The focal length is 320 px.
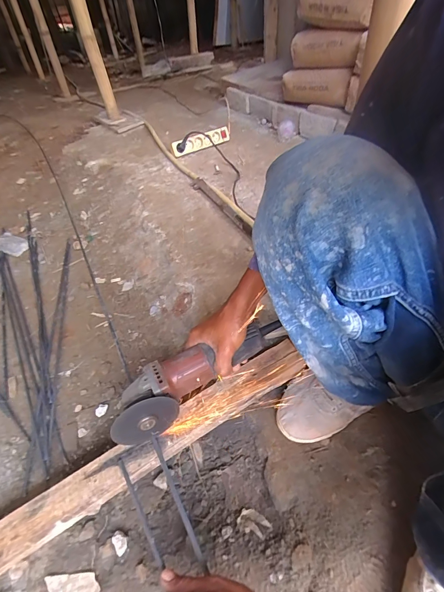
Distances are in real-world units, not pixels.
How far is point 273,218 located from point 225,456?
445 millimetres

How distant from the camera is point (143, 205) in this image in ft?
3.404

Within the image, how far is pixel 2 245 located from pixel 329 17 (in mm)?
1330

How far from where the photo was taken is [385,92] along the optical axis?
267 millimetres

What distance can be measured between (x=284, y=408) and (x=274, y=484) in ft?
0.364

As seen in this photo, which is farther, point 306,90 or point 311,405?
point 306,90

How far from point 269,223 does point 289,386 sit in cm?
36.9

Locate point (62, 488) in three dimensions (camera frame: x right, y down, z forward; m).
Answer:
(-0.239, 0.289, 0.481)

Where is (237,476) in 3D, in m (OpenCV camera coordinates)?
(0.025, 0.291, 0.519)

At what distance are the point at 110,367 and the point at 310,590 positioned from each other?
527 mm

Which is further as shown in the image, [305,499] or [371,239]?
[305,499]

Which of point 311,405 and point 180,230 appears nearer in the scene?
point 311,405

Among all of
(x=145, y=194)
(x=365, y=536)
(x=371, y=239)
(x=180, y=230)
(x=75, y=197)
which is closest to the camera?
(x=371, y=239)

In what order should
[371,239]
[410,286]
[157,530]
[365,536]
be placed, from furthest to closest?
[157,530] → [365,536] → [410,286] → [371,239]

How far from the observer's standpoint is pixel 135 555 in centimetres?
47.4

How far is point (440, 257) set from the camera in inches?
10.72

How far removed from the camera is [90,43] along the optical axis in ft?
4.620

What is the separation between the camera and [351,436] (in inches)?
20.80

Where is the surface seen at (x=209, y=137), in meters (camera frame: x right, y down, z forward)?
(-0.054, -0.661, 1.337)

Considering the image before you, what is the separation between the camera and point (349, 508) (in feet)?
1.522

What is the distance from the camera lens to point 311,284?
264mm

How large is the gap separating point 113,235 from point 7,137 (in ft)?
4.414

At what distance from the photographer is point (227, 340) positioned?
1.629 ft
